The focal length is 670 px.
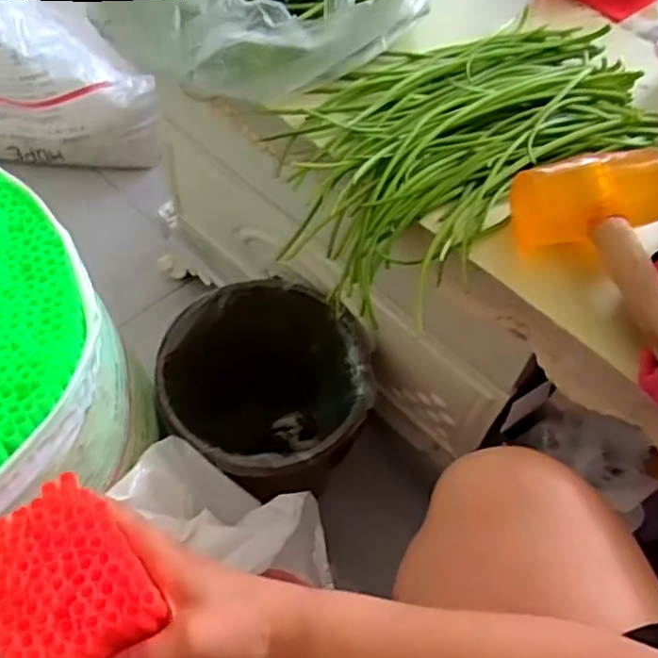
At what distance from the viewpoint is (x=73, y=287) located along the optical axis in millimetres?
464

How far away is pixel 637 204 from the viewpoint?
514mm

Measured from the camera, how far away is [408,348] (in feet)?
2.45

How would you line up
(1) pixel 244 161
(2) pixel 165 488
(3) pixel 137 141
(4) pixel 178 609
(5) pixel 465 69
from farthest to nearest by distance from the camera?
(3) pixel 137 141
(1) pixel 244 161
(5) pixel 465 69
(2) pixel 165 488
(4) pixel 178 609

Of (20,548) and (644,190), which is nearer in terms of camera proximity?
(20,548)

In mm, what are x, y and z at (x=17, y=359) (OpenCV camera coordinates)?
(-193, 19, 420)

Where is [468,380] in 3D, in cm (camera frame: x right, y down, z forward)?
(14.0, 5.2, 67.9)

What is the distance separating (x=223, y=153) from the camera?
82.2 centimetres

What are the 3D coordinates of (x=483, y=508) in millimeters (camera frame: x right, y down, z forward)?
(99, 115, 431)

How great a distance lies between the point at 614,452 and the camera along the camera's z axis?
657 mm

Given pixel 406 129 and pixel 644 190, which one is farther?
pixel 406 129

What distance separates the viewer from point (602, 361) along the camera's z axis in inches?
19.26

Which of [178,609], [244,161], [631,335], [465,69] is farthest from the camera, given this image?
[244,161]

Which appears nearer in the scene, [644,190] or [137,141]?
[644,190]

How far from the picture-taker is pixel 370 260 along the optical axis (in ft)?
1.82

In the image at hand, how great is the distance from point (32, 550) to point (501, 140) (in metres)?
0.46

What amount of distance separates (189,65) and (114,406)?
0.896 feet

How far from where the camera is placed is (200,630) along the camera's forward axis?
359 mm

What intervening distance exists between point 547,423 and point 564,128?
0.29 m

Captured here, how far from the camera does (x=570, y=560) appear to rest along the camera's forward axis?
1.317 feet

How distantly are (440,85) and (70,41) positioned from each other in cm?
88.1

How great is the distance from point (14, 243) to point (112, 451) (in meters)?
0.17

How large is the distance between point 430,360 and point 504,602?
34.7cm
